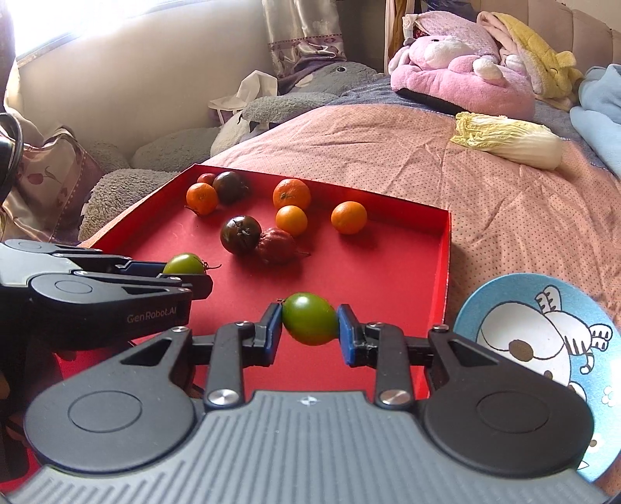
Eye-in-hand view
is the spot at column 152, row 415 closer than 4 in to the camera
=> yes
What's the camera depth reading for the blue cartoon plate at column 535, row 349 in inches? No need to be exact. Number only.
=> 7
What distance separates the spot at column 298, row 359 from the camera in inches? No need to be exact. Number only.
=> 8
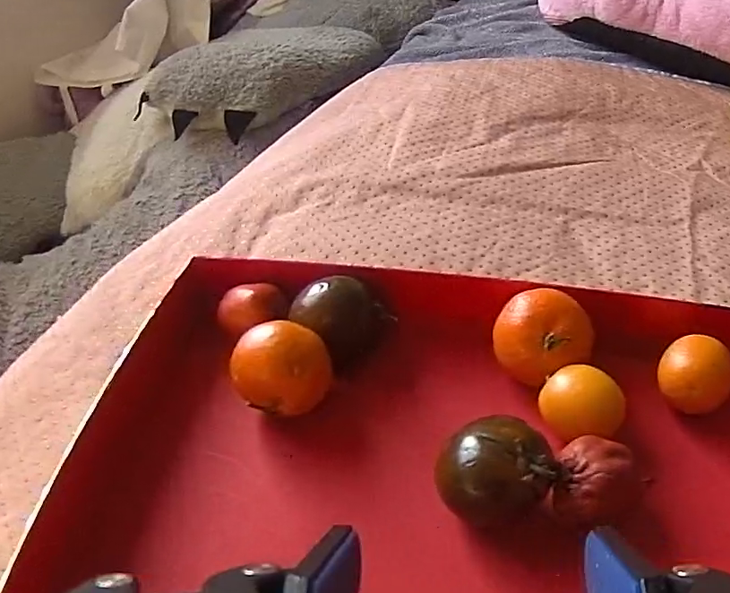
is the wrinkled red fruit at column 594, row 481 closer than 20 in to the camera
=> yes
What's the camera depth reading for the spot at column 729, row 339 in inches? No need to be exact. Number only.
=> 11
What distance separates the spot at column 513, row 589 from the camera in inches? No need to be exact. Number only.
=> 8
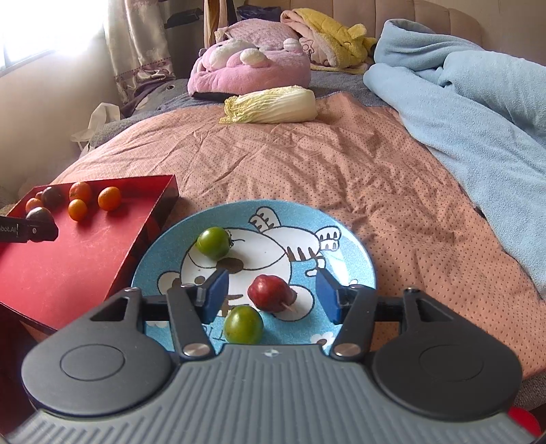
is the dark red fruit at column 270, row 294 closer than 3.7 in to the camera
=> no
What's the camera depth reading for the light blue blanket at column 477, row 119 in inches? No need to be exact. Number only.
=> 11
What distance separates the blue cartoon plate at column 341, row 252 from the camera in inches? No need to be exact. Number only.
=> 9
